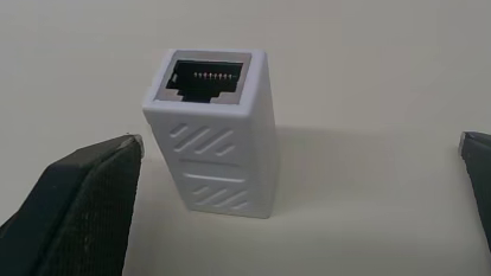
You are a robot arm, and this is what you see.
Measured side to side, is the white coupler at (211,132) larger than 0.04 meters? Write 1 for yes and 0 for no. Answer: 0
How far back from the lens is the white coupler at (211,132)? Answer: The depth is 91 millimeters.
